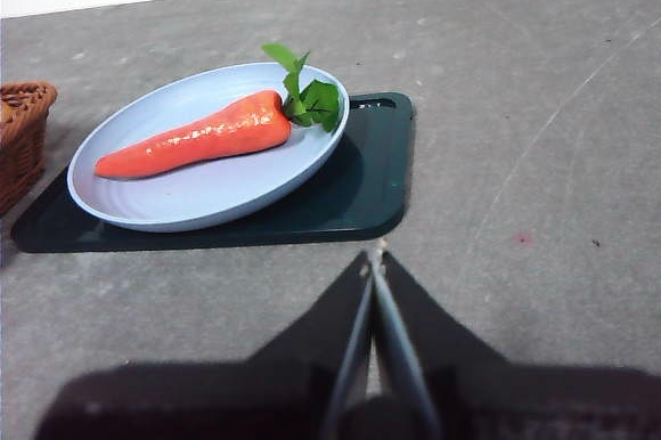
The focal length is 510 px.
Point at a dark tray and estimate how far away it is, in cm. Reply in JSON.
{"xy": [353, 200], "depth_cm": 32.1}
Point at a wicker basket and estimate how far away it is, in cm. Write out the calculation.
Position in the image: (29, 100)
Opposite edges: (25, 191), (29, 82)
Span in pixels = √((29 − 25)² + (191 − 82)²) = 109 px
Actual span ≈ 8.6 cm
Depth = focal length × actual span ÷ span in pixels = 510 × 8.6 ÷ 109 = 40.2 cm
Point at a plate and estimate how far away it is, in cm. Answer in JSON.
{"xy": [198, 195], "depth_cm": 34.5}
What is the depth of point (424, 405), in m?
0.07
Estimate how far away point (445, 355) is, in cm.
8.1
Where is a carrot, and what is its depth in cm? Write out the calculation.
Position in the image: (252, 125)
Opposite edges: (107, 177), (283, 113)
Span in pixels = √((283 − 107)² + (177 − 113)²) = 187 px
Actual span ≈ 13.0 cm
Depth = focal length × actual span ÷ span in pixels = 510 × 13.0 ÷ 187 = 35.5 cm
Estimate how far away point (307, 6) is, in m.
0.65
